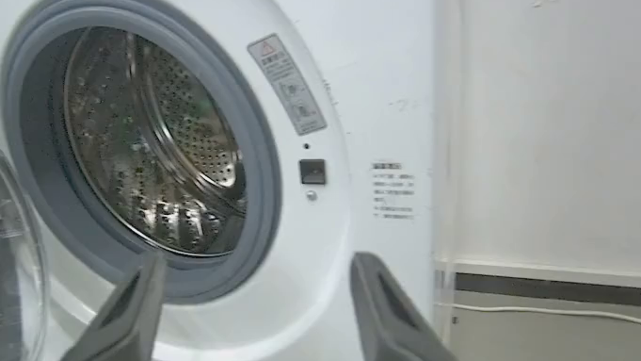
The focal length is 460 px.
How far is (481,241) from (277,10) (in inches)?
28.97

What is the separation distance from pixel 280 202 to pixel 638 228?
0.723 metres

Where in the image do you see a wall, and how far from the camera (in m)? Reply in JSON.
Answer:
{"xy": [634, 93], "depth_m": 0.789}

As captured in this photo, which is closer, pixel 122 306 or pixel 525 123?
pixel 122 306

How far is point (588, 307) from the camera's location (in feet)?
3.033

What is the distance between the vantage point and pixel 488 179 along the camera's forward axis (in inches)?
35.54

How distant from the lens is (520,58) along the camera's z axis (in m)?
0.815

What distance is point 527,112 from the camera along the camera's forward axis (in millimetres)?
843

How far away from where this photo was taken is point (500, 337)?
876 millimetres

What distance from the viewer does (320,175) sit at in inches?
15.59

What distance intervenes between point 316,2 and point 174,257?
345mm

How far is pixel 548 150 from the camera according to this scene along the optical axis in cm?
85.5

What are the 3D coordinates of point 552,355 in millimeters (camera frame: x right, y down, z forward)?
(394, 299, 824)

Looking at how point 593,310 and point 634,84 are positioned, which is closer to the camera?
point 634,84

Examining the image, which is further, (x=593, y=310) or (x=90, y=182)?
(x=593, y=310)

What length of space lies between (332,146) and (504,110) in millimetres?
560

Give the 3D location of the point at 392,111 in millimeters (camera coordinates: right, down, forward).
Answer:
(48, -47, 340)

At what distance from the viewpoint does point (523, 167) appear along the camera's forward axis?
87.8cm

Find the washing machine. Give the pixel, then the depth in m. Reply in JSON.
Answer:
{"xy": [380, 93], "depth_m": 0.338}
